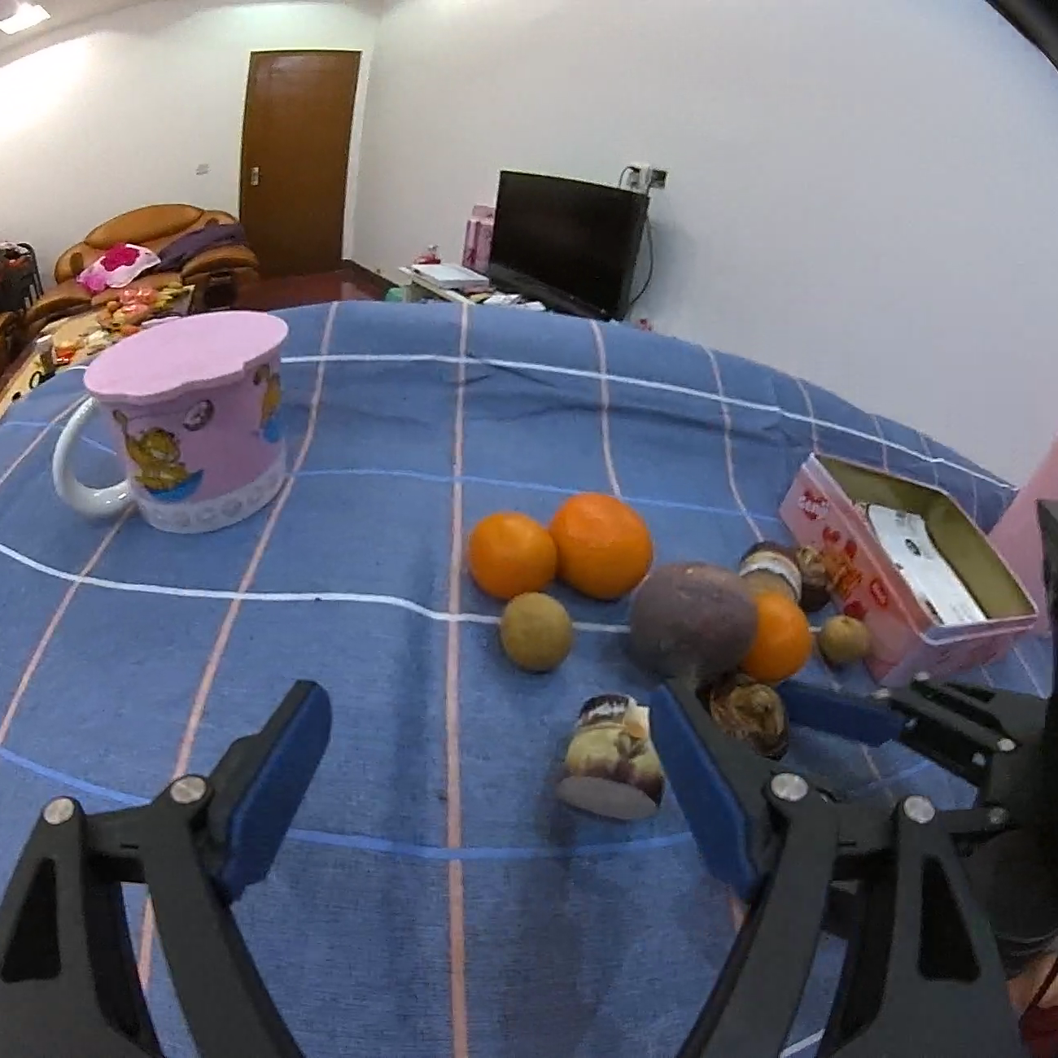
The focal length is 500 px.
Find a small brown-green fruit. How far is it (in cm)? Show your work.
Location: (536, 630)
Edges: (536, 592), (536, 671)
Span in pixels = 671 - 592 = 79 px
Physical span ~ 2.8 cm
Distance = focal length * physical span / span in pixels = 500 * 2.8 / 79 = 17.7 cm
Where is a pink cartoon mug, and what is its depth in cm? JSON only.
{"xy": [188, 395], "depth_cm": 16.3}
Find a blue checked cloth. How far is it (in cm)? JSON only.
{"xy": [93, 703], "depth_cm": 13.4}
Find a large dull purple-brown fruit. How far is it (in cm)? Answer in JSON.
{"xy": [690, 615], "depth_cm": 16.0}
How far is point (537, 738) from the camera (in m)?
0.161
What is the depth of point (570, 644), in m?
0.179
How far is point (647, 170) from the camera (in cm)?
122.5
